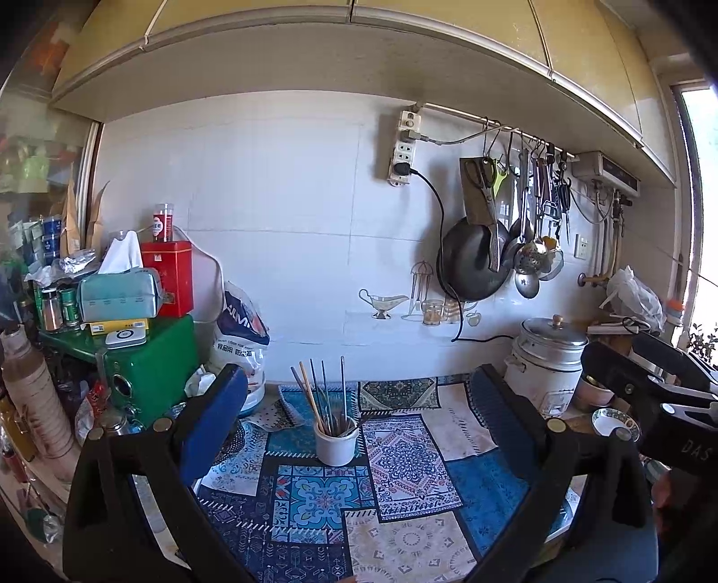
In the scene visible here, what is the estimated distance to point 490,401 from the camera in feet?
0.305

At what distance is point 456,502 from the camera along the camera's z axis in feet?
1.318

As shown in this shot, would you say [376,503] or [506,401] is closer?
[506,401]

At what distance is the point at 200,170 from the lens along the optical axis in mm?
594

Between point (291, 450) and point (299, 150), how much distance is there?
719mm

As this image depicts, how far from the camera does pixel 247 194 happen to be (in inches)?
24.70

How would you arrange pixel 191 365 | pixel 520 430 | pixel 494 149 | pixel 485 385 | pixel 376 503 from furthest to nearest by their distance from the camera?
pixel 494 149 > pixel 191 365 > pixel 376 503 > pixel 485 385 > pixel 520 430

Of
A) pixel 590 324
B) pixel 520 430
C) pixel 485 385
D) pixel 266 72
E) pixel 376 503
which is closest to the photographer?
pixel 520 430

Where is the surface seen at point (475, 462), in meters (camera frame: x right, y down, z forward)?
(0.273, 0.408, 0.513)

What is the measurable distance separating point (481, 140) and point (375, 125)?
1.004ft

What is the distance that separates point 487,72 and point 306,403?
3.024ft

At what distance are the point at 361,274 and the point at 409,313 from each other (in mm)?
171

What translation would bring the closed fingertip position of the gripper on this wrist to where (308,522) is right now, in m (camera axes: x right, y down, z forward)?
(-0.090, 0.379, 0.221)

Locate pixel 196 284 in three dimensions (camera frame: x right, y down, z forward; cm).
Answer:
(-44.4, -1.1, 66.0)

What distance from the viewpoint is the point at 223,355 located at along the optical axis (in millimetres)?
598

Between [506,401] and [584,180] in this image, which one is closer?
[506,401]

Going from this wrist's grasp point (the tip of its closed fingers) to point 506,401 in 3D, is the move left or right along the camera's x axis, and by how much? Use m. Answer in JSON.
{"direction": "right", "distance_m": 0.053}

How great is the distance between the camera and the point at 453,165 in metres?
0.663

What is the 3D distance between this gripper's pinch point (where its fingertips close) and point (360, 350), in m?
0.638

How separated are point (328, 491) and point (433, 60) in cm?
86.2

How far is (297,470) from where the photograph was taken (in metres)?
0.477

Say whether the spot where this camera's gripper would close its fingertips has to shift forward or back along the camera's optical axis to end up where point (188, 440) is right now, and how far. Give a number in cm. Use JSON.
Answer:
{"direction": "back", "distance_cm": 6.6}

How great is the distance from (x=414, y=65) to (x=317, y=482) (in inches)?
34.06

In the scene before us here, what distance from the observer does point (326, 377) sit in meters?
0.760

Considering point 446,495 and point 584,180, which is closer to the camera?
point 446,495

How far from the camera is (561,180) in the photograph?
618 mm

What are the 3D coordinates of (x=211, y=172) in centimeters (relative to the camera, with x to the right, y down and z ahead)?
(-38.8, -30.3, 60.1)
